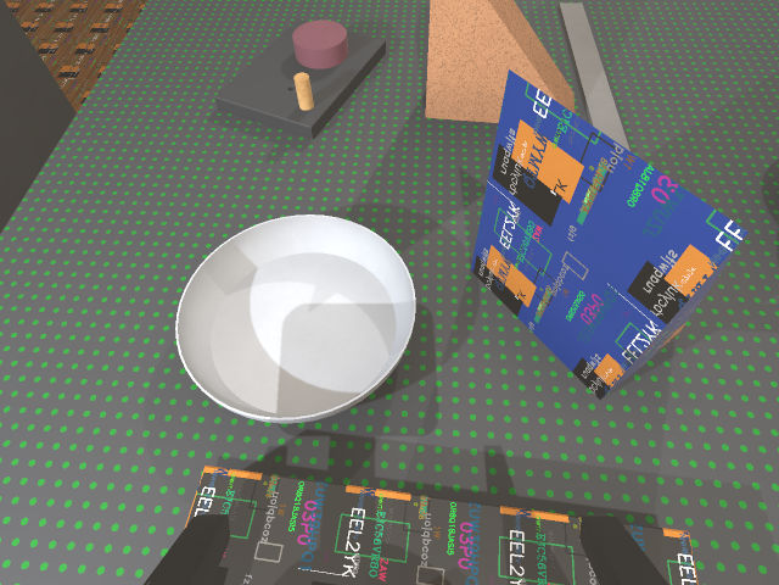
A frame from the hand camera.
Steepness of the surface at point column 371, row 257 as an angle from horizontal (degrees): 60°
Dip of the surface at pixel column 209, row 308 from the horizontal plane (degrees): 55°
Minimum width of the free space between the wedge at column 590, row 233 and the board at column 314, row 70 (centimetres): 15.2 cm
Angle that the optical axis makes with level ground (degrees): 57°
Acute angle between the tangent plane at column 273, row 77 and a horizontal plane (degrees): 0°
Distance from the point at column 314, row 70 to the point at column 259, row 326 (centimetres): 21.8 cm
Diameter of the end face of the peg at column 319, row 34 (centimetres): 4.1 cm
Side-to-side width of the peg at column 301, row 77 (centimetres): 1.0 cm
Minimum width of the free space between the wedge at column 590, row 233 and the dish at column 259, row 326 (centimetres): 4.0 cm
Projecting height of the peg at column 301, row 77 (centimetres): 2.3 cm
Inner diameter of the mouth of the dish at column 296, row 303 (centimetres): 11.6 cm
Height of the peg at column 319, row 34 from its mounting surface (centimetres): 1.5 cm
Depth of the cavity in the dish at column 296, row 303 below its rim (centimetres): 2.2 cm
